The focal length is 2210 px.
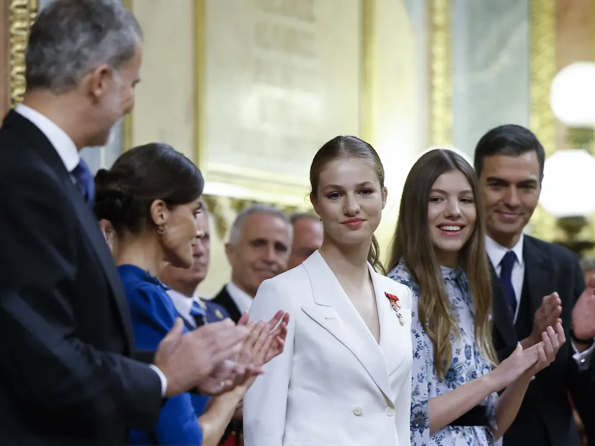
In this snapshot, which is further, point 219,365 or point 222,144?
point 222,144

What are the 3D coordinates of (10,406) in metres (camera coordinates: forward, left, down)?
(4.06, 0.53, 0.34)

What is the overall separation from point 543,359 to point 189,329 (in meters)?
1.38

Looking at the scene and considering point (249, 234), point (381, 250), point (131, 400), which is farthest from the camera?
point (381, 250)

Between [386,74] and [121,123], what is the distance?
4.88 m

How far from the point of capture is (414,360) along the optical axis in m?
7.33

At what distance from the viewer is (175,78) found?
1291cm

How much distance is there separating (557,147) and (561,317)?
389 inches

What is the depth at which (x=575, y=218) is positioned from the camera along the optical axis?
56.0ft

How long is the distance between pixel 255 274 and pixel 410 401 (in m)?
5.05

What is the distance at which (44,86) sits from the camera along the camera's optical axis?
436 centimetres

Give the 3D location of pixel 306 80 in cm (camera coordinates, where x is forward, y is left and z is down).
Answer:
(1508, -6, -97)

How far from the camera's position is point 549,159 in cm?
1716

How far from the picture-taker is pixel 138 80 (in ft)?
14.8

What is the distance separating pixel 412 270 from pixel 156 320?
2239mm

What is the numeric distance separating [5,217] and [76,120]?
43 centimetres

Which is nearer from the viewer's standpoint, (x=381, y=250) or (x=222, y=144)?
(x=222, y=144)

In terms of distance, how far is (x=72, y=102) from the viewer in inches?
171

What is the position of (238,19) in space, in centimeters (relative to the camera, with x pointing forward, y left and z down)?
(1397, 37, -128)

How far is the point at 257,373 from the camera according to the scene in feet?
15.9

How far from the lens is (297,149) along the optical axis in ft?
48.6

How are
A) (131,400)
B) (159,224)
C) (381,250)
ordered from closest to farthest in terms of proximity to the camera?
(131,400), (159,224), (381,250)
